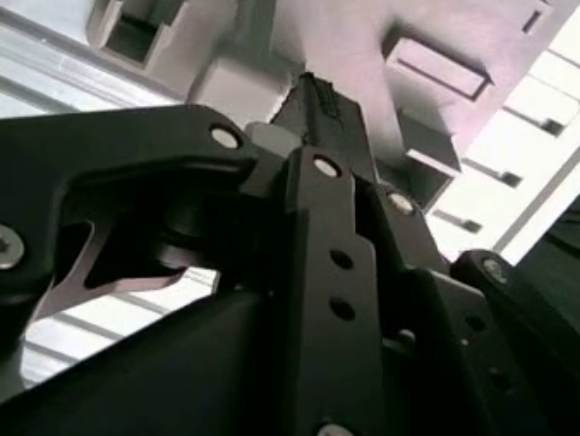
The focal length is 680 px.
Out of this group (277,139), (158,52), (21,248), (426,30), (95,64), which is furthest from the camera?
(95,64)

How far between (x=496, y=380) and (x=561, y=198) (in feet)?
1.166

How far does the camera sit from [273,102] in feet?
0.719

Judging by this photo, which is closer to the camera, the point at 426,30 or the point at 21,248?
the point at 21,248

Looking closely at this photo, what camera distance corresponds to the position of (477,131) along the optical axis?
1.253 ft

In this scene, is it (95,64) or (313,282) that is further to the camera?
(95,64)

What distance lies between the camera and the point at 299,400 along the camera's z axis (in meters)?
0.071

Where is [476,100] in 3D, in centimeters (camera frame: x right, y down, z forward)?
(9.8, -6.2, 35.5)

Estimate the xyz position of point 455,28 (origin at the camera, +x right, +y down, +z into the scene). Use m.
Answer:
(0.085, -0.098, 0.345)

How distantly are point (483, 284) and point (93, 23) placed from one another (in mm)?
288

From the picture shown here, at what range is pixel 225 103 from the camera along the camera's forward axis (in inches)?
8.64

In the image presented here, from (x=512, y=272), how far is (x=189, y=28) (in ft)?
0.866

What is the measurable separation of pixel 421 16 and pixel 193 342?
296 millimetres

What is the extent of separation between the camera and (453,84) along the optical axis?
354 mm

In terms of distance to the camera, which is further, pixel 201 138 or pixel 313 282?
pixel 201 138

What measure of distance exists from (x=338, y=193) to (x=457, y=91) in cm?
25.8

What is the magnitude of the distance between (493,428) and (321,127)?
0.263ft

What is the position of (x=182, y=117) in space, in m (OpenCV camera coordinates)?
(-0.019, -0.017, 0.116)

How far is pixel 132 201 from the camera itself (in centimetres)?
10.5

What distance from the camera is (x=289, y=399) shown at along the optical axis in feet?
0.235

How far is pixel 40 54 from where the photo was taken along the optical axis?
364 mm

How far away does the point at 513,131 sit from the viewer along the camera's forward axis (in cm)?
39.0

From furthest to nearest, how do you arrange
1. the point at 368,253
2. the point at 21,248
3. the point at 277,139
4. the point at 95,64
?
1. the point at 95,64
2. the point at 277,139
3. the point at 368,253
4. the point at 21,248
